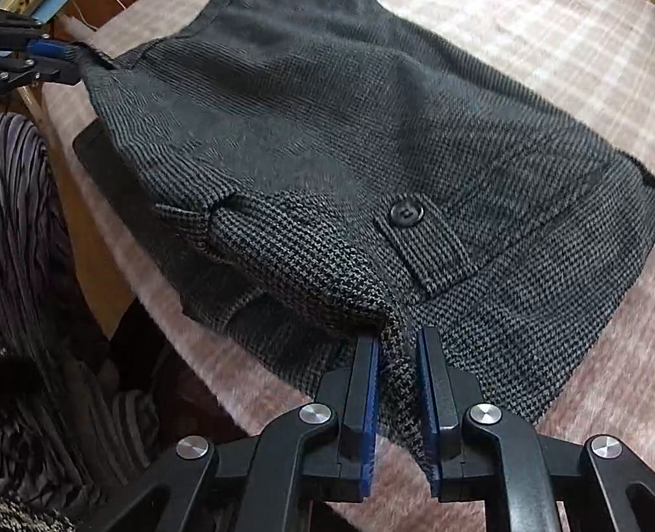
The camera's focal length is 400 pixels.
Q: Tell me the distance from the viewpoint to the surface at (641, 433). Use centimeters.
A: About 14.2 centimeters.
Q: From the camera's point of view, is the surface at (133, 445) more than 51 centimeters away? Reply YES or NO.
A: NO
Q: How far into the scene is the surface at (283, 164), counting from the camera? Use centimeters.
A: About 21.1 centimeters from the camera.
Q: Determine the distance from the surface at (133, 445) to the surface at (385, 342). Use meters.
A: It's about 0.419 meters.
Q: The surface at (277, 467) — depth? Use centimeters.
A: It's about 6.8 centimeters away.
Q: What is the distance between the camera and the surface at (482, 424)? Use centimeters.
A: Estimated at 7.4 centimeters.
